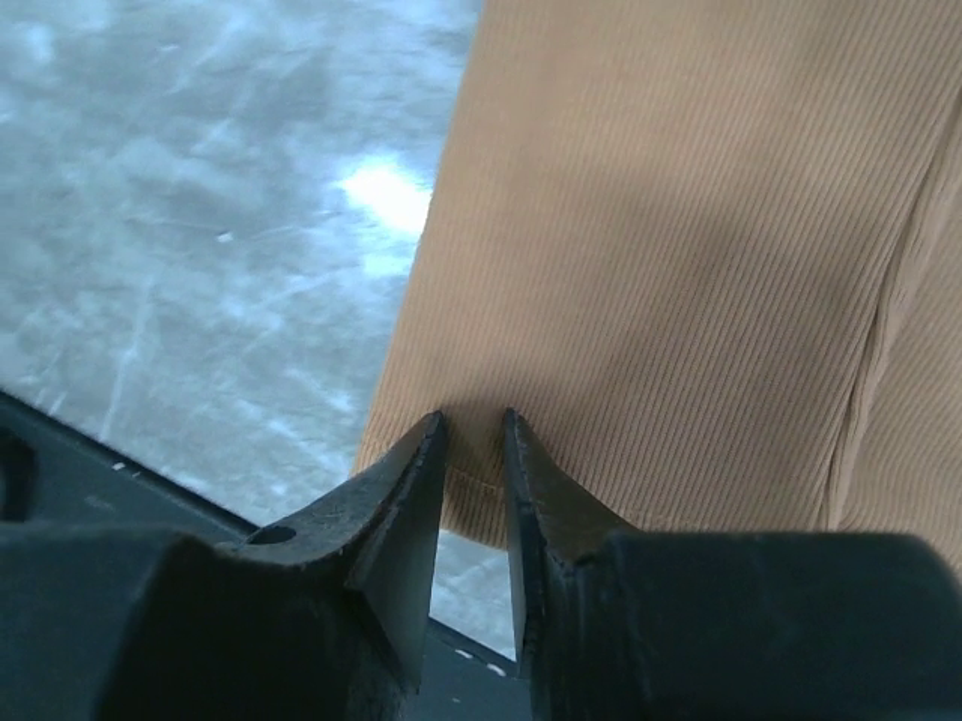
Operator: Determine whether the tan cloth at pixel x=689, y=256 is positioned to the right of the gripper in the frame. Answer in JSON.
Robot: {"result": true}
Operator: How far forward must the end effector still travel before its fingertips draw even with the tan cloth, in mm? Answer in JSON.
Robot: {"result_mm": 17}
